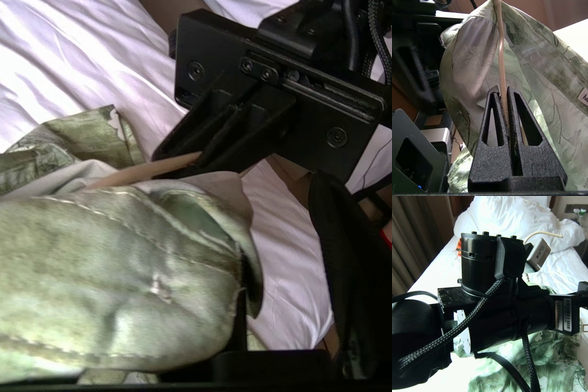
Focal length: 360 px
quick q: the point at (6, 65) farther from cam than the point at (211, 163)?
Yes.
Estimate the distance from the camera to the point at (292, 320).
I'd estimate 47.9cm.
depth from camera for the point at (154, 42)
Around 61.1cm.
Please report the distance between the lens and the point at (299, 279).
The depth is 51.1cm.
Out of the point at (261, 193) and the point at (88, 143), which one is the farther away?
The point at (261, 193) is the farther one.
How far off is the point at (88, 143) from the point at (154, 42)?
Around 26.0cm, point to point.
